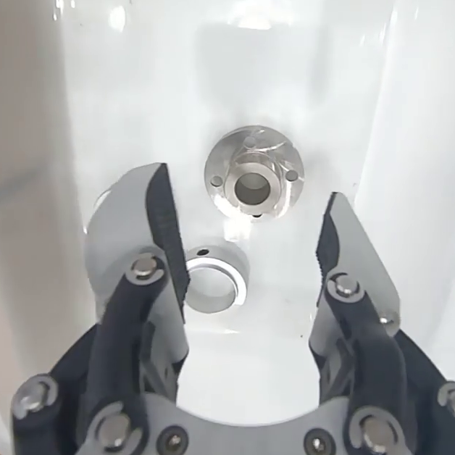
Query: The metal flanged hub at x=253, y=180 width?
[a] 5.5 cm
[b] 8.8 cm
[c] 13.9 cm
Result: [a] 5.5 cm
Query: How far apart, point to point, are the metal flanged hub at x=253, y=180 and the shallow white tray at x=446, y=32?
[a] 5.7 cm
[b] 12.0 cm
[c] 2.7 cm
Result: [b] 12.0 cm
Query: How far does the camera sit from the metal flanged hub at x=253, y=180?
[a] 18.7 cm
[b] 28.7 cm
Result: [a] 18.7 cm
